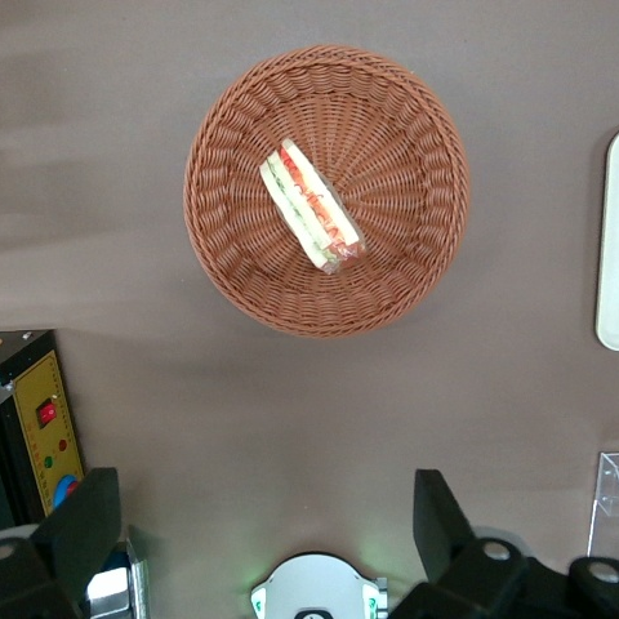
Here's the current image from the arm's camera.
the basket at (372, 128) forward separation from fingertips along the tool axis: 0.398 meters
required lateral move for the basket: Right
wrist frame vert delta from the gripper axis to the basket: Up: 0.187 meters
